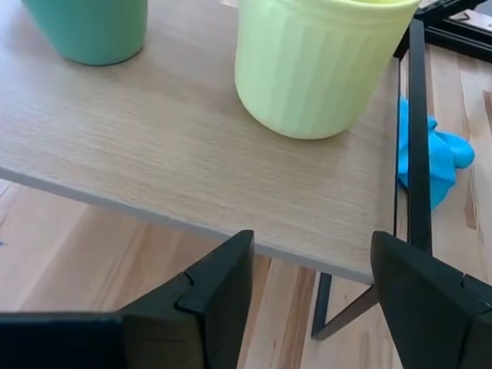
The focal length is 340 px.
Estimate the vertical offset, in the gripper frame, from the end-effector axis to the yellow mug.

Up by 0.065 m.

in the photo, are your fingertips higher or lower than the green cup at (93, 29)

Lower.

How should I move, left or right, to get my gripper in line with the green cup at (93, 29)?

Left.

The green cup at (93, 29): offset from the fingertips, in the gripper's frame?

Left by 0.119 m, up by 0.076 m, forward by 0.108 m.

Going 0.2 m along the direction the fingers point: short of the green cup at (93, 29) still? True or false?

False.

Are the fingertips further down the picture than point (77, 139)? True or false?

True.

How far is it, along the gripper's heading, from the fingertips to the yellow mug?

0.063 m.

